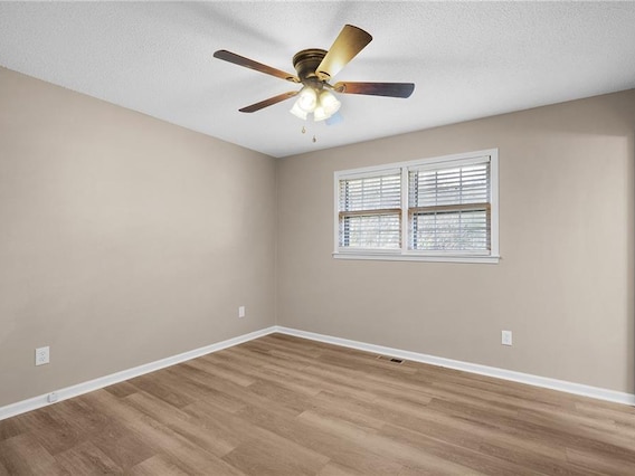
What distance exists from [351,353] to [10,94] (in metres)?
3.69

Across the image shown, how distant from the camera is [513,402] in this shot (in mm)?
2551

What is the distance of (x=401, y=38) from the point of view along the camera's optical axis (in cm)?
195

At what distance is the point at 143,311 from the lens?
3173 mm

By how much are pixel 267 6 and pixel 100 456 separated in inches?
105

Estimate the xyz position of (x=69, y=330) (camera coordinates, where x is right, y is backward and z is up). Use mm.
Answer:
(-1963, -2664, -731)

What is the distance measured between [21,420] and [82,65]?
8.08 ft

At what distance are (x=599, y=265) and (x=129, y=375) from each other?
13.5ft

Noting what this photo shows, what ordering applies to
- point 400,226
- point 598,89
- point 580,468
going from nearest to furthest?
point 580,468 → point 598,89 → point 400,226

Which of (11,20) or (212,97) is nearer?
(11,20)

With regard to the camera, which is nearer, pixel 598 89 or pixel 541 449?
pixel 541 449

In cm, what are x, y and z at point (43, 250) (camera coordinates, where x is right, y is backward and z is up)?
(-206, -252, -10)

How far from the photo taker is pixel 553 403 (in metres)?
2.53

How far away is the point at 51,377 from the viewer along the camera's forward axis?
101 inches

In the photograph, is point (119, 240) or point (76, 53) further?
point (119, 240)

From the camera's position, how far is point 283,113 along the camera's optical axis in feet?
10.1

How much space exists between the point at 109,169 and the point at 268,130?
1544 millimetres

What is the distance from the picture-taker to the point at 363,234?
402cm

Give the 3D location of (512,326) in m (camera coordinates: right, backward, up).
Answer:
(1.77, -2.99, -0.80)

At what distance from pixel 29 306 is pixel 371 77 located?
3.00 meters

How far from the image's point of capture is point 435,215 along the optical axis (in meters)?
3.50

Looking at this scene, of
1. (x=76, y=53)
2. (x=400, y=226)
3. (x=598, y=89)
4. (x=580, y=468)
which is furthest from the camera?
(x=400, y=226)

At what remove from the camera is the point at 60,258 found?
262 cm
